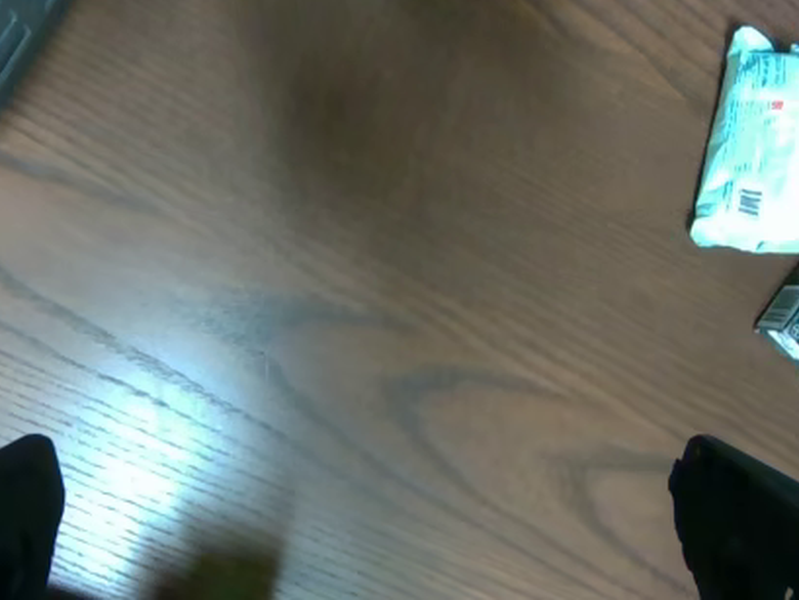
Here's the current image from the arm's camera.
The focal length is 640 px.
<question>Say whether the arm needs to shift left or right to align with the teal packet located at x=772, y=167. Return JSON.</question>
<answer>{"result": "right"}</answer>
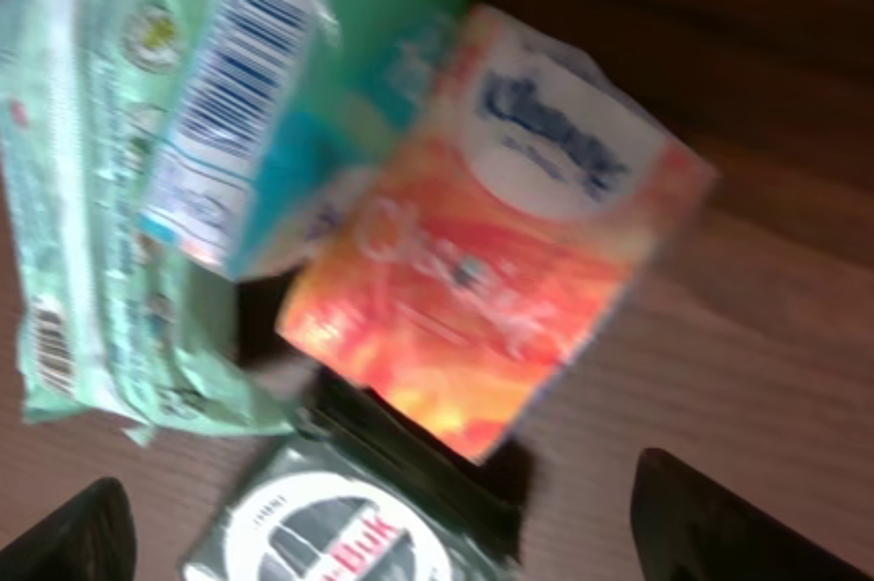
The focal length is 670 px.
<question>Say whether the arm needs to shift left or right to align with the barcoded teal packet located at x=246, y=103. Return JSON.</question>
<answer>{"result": "left"}</answer>
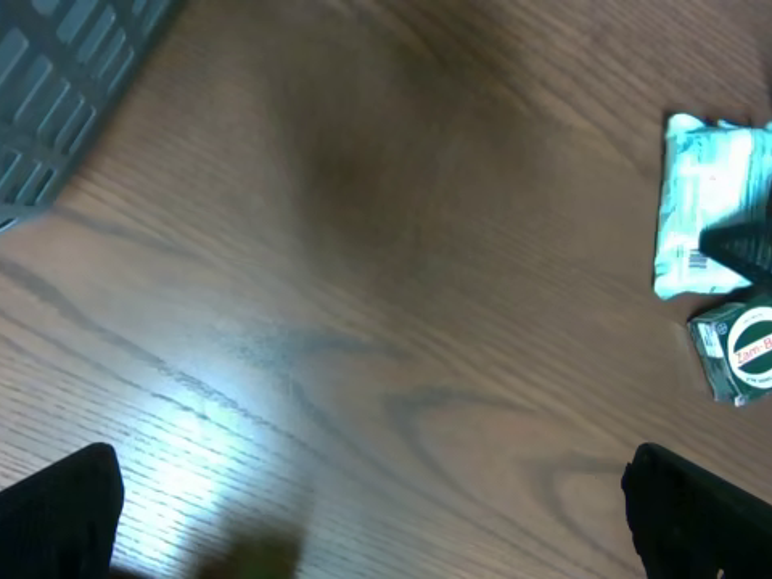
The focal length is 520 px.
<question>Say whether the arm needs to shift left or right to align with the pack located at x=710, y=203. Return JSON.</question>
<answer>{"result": "right"}</answer>
